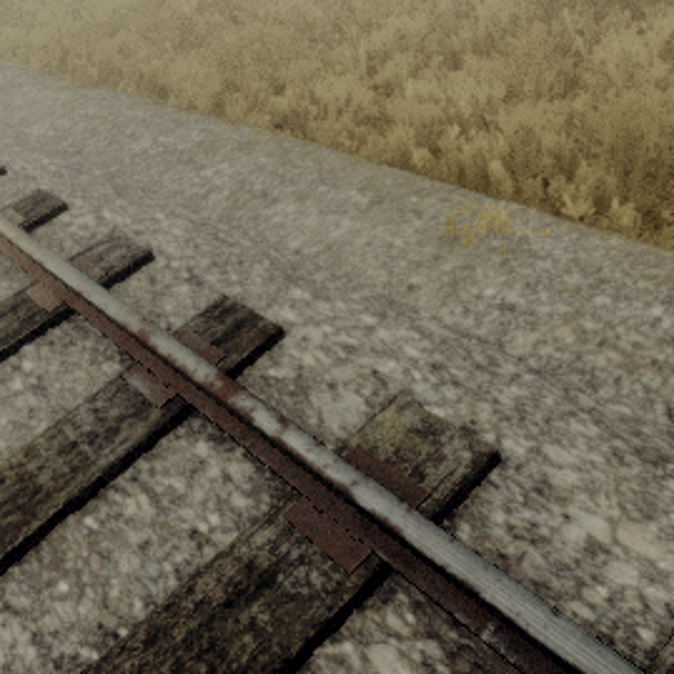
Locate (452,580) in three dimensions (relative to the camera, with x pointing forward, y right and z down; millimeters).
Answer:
(2477, 316, 670)

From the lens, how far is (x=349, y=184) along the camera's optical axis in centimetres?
503

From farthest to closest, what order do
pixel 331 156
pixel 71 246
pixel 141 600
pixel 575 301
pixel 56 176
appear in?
pixel 56 176, pixel 331 156, pixel 71 246, pixel 575 301, pixel 141 600

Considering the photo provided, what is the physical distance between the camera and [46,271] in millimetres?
4621

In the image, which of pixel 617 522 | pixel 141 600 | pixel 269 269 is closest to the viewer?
pixel 617 522

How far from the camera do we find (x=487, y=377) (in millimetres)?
3364

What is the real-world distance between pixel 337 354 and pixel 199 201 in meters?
2.17

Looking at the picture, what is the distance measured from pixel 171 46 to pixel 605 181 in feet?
18.8

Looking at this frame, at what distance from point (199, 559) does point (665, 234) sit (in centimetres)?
289

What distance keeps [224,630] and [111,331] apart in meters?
1.80

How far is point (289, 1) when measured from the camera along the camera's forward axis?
26.8ft

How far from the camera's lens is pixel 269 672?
2562mm

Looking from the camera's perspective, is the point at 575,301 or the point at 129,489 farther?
the point at 575,301

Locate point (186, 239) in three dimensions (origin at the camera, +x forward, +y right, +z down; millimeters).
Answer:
(4727, -912, -602)

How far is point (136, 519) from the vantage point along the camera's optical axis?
3.20 m

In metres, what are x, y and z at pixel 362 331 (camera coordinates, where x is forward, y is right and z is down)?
(3.71, 0.10, -0.04)

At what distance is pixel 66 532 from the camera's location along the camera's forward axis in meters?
3.22

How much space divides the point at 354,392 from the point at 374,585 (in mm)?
885

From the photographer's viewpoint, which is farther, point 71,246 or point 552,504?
point 71,246

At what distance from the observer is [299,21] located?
829 centimetres

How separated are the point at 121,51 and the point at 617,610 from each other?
9.12 metres

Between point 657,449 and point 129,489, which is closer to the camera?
point 657,449

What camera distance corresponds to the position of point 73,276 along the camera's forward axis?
421 centimetres
